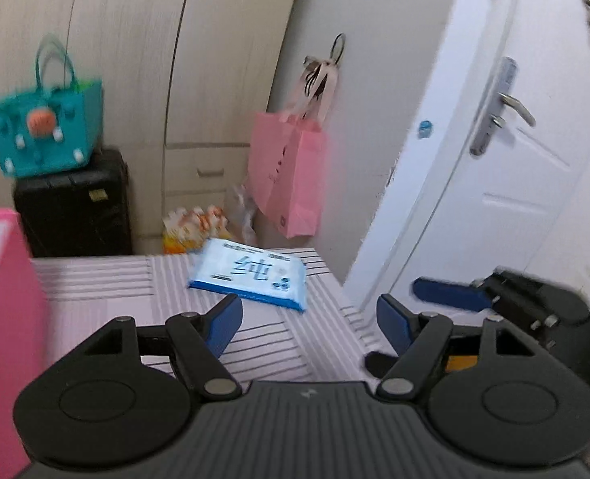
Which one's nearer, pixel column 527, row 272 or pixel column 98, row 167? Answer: pixel column 98, row 167
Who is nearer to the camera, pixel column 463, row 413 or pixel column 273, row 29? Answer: pixel column 463, row 413
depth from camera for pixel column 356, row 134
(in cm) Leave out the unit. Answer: 58.0
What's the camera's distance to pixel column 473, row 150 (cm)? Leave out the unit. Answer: 50.2
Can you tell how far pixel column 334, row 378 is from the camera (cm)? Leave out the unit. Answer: 26.0
